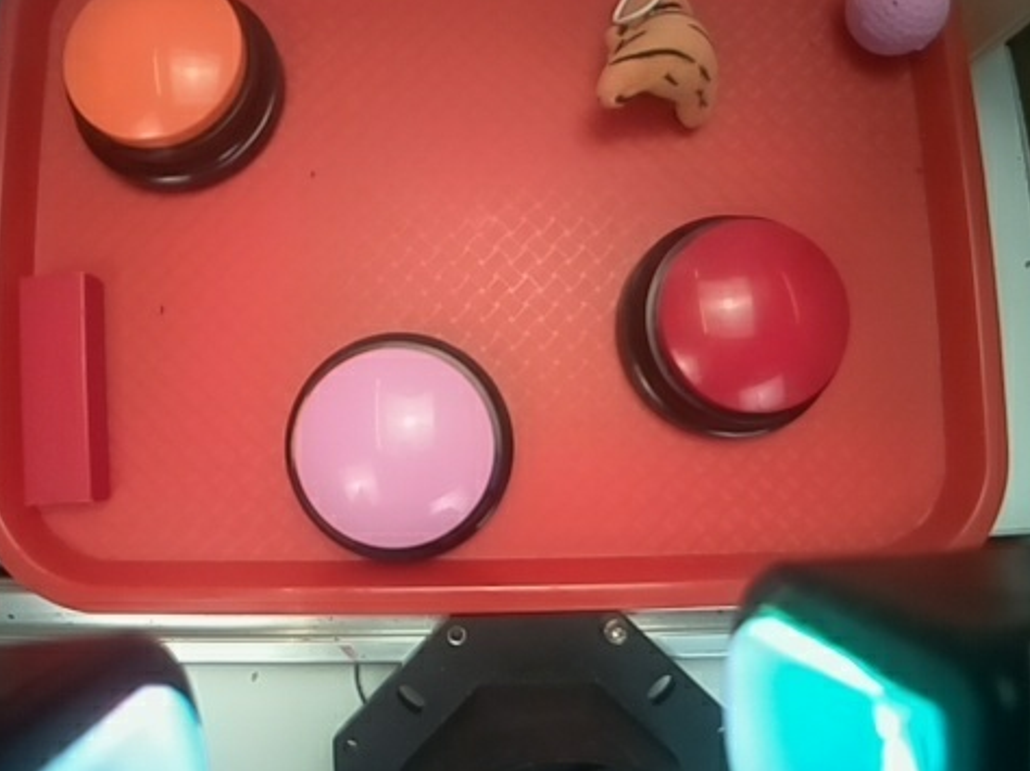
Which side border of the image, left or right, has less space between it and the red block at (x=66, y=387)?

left

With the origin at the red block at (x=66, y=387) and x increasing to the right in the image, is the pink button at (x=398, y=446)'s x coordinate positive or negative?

positive

